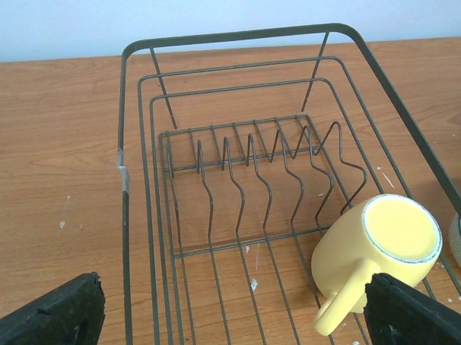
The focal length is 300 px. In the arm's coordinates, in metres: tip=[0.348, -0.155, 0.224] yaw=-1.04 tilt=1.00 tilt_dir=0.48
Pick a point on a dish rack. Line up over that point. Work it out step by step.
Dish rack: at (243, 193)
Where the gripper would land: (219, 343)
Error right in the image ≈ 0.025 m
Error up in the image ≈ 0.159 m
Image right, in the arm's axes = (cos(yaw), sin(yaw)) = (cos(-1.04), sin(-1.04)) = (0.506, -0.862)
Image up, in the arm's axes = (-sin(yaw), cos(yaw)) = (0.862, 0.506)
Move = error right × image right + error up × image up = 0.025 × (0.506, -0.862) + 0.159 × (0.862, 0.506) = (0.150, 0.059) m
New position = tip + move = (0.348, -0.155) + (0.150, 0.059) = (0.498, -0.096) m
Distance to move = √(0.150² + 0.059²) = 0.161 m
Lined up already (within 0.02 m)? 0.161 ≥ 0.02, so no
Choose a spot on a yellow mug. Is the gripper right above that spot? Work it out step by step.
Yellow mug: at (389, 235)
Where the gripper would land: (219, 343)
Error right in the image ≈ 0.115 m
Error up in the image ≈ 0.060 m
Image right, in the arm's axes = (cos(yaw), sin(yaw)) = (cos(-1.04), sin(-1.04)) = (0.506, -0.862)
Image up, in the arm's axes = (-sin(yaw), cos(yaw)) = (0.862, 0.506)
Move = error right × image right + error up × image up = 0.115 × (0.506, -0.862) + 0.060 × (0.862, 0.506) = (0.110, -0.069) m
New position = tip + move = (0.348, -0.155) + (0.110, -0.069) = (0.458, -0.224) m
Distance to move = √(0.110² + (-0.069)²) = 0.130 m
Lined up (within 0.02 m)? 0.130 ≥ 0.02, so no
